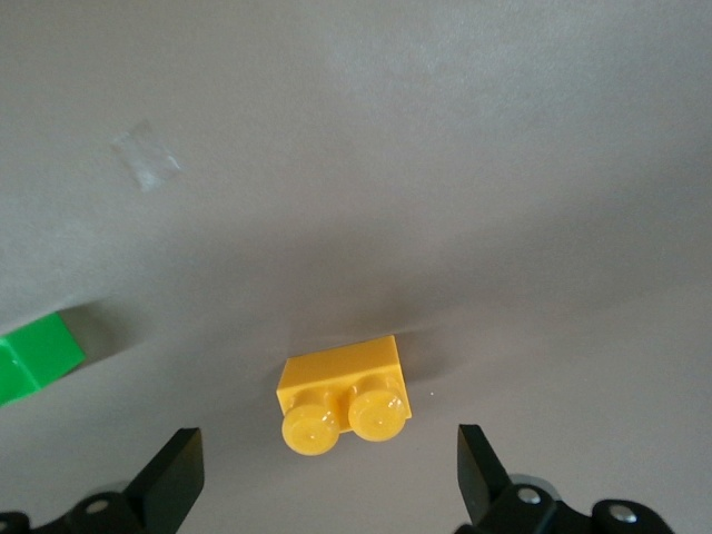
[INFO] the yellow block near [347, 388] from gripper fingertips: 4.8 centimeters
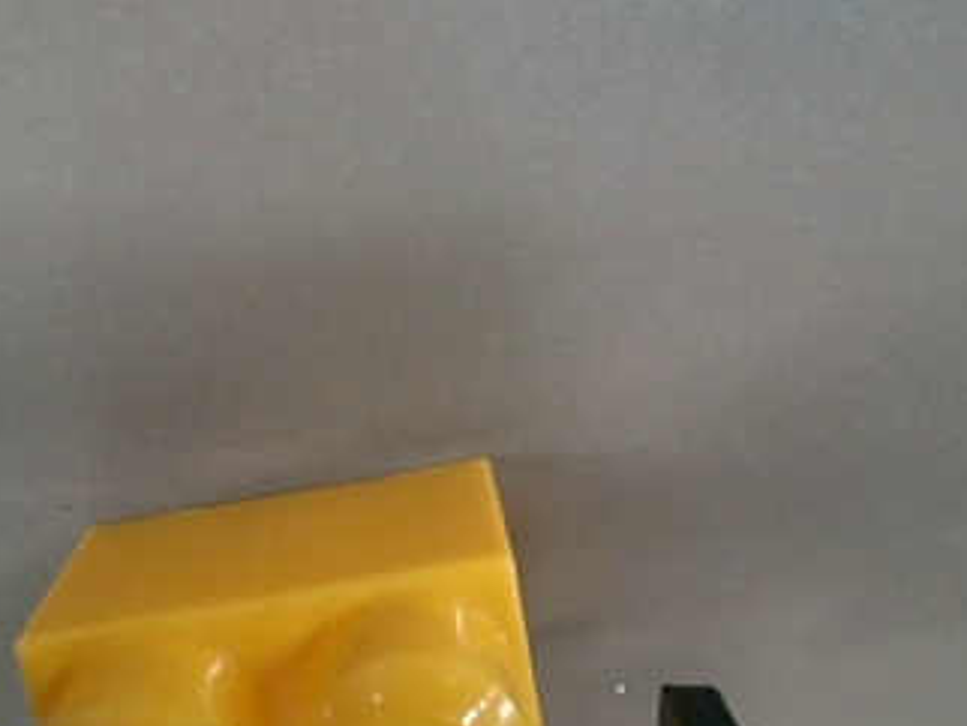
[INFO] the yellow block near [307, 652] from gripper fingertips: 2.7 centimeters
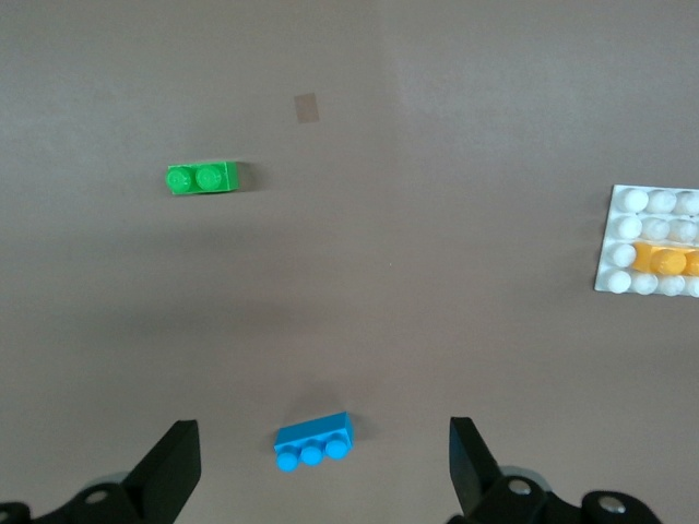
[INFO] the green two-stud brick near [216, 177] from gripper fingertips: 33.6 centimeters
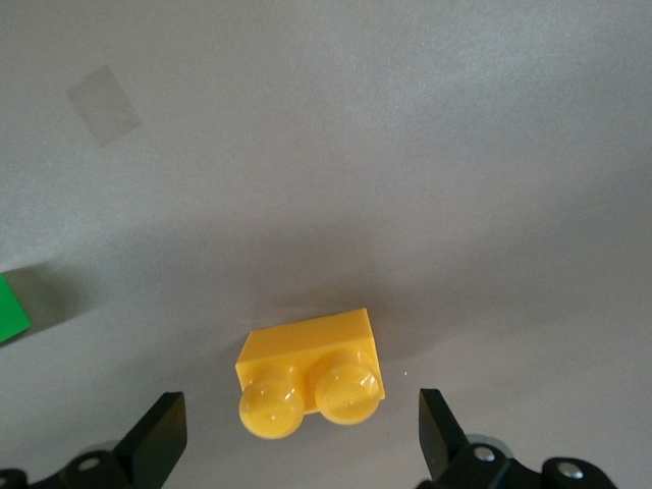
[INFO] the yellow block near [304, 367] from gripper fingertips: 1.4 centimeters
